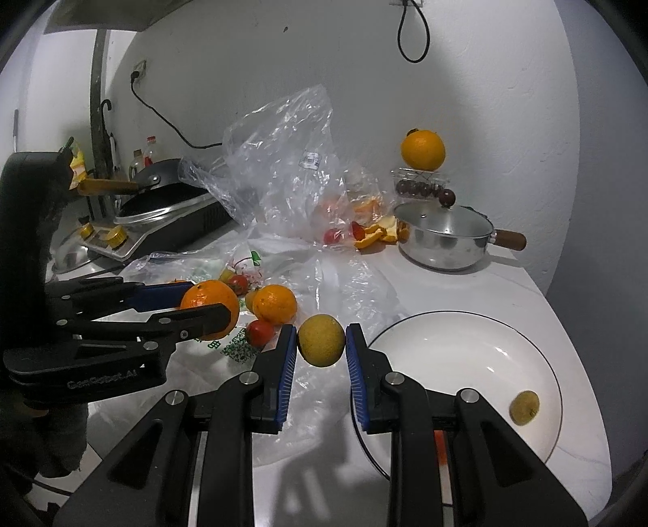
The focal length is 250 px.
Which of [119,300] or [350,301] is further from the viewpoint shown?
[350,301]

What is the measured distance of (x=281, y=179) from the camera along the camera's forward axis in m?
0.38

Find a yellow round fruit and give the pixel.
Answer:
[321,341]

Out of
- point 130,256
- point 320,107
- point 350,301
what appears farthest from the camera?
point 320,107

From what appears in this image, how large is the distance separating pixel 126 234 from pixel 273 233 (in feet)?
0.83

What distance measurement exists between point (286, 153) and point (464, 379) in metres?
0.38

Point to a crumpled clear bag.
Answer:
(284, 170)

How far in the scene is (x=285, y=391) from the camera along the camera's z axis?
0.08 metres

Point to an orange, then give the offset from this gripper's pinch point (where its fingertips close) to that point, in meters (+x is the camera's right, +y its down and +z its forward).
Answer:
(422, 149), offset (0.202, -0.265, 0.296)

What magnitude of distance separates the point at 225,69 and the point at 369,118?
46.8cm

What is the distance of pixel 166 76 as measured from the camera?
0.58m

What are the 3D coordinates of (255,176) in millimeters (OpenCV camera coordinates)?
(-102, -142, 372)

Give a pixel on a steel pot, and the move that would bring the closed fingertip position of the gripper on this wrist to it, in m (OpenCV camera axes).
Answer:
(444, 239), offset (0.166, -0.071, 0.175)

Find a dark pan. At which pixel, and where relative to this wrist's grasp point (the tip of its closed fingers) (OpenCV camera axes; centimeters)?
(166, 203), offset (-31.1, -16.2, 29.7)

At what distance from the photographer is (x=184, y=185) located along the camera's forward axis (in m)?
0.49

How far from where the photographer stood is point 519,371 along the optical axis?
0.15m

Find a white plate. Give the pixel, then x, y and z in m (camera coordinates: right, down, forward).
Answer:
[466, 337], at (0.138, 0.068, 0.200)

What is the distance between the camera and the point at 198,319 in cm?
12.7

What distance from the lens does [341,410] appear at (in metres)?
0.16

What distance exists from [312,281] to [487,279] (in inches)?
10.16

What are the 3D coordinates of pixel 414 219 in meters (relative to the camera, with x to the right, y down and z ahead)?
(0.155, -0.074, 0.382)

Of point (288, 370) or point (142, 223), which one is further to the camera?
point (142, 223)

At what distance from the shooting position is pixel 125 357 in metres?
0.07
